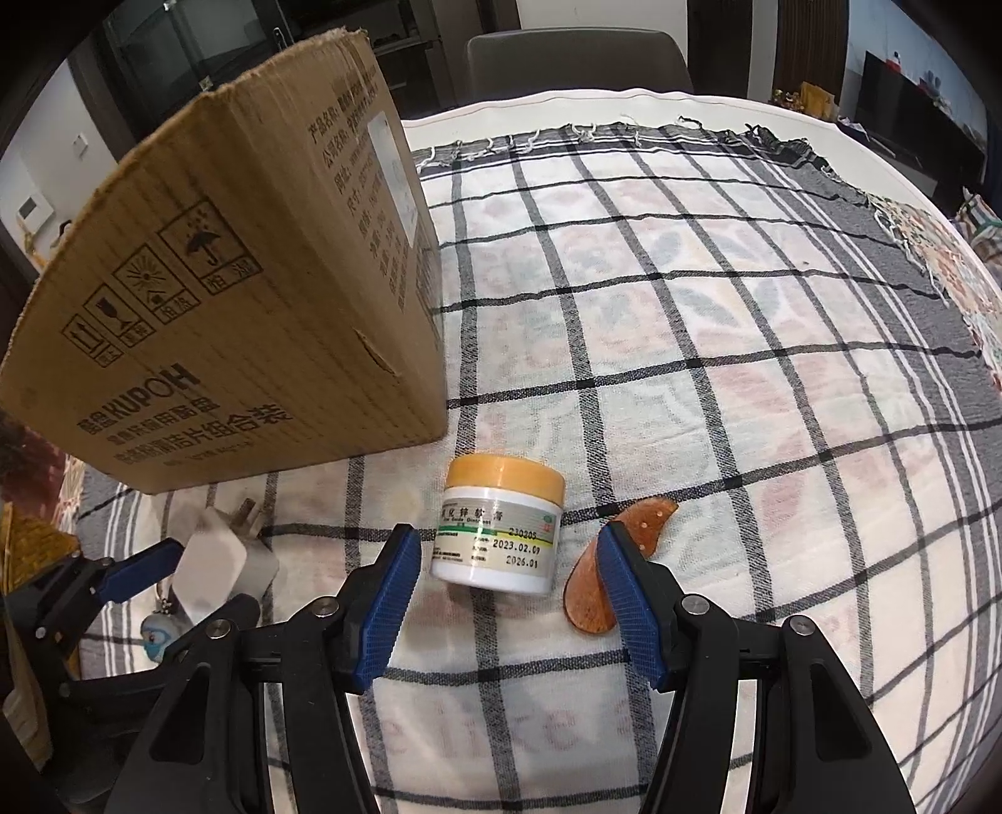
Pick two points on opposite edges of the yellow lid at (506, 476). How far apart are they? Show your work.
True span ≈ 3.6 cm
Edge pixels: (449, 466), (564, 486)
Apparent span = √((564 − 449)² + (486 − 466)²) = 117 px
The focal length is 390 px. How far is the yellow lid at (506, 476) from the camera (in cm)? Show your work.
Depth = focal length × true span / apparent span = 390 × 3.6 / 117 = 12.0 cm
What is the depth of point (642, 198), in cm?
22.4
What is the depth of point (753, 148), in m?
0.261
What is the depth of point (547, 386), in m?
0.166
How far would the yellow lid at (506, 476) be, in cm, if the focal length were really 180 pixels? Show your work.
Depth = focal length × true span / apparent span = 180 × 3.6 / 117 = 5.5 cm
